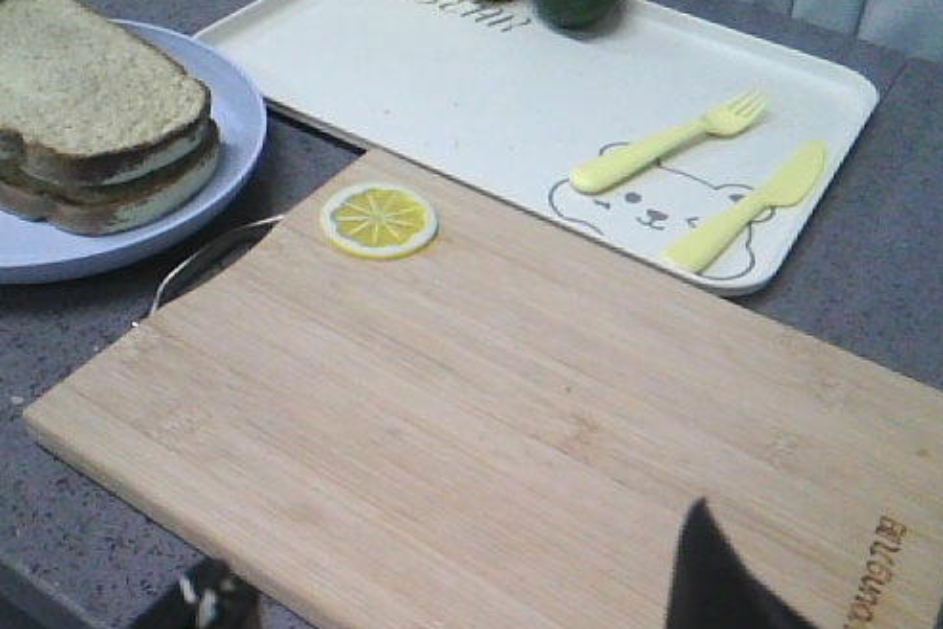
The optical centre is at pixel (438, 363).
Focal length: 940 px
### Find x, y, z, in meters, such that the bread is at the fingertip point plus (x, y, z) along the camera axes x right, y down, z forward.
[-0.197, -0.175, 0.349]

